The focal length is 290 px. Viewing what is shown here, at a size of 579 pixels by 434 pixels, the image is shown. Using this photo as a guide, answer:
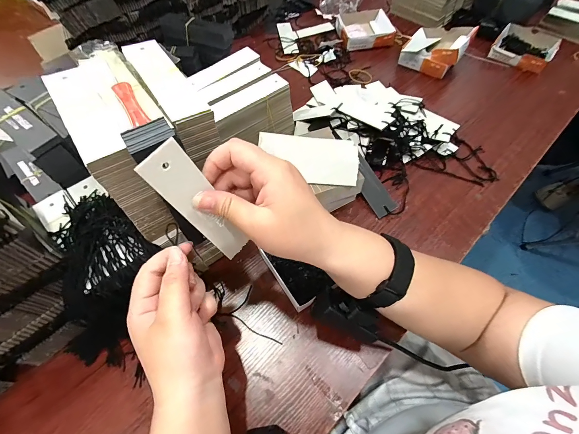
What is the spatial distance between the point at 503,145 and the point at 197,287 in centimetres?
54.3

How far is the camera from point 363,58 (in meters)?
0.65

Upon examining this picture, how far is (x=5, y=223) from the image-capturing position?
21.2 cm

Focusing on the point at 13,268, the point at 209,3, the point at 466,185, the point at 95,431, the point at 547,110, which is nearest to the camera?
the point at 13,268

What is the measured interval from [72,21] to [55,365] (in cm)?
51.0

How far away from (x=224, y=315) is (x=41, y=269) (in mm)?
185

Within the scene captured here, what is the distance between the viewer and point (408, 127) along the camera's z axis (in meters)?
0.49

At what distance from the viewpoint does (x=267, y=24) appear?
28.42 inches

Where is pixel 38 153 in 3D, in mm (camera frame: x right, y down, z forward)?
(-261, -66, 314)

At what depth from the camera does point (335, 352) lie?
34.0 centimetres

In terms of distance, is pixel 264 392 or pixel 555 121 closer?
pixel 264 392

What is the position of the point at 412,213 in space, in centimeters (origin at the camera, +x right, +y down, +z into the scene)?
(18.3, -0.5, 43.1)

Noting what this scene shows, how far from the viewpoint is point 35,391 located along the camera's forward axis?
1.043 feet

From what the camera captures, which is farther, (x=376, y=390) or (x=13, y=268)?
(x=376, y=390)

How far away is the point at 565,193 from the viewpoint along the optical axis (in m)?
1.24

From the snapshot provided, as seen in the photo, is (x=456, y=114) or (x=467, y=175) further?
(x=456, y=114)

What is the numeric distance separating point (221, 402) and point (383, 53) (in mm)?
719

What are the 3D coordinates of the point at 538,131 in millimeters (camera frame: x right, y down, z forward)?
(441, -151, 508)

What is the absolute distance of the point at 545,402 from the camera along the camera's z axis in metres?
0.20

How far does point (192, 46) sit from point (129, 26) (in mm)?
109

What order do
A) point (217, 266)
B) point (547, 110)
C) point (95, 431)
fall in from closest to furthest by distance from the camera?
1. point (95, 431)
2. point (217, 266)
3. point (547, 110)

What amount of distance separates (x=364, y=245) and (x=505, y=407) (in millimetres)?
154

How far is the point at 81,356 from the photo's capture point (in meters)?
0.34
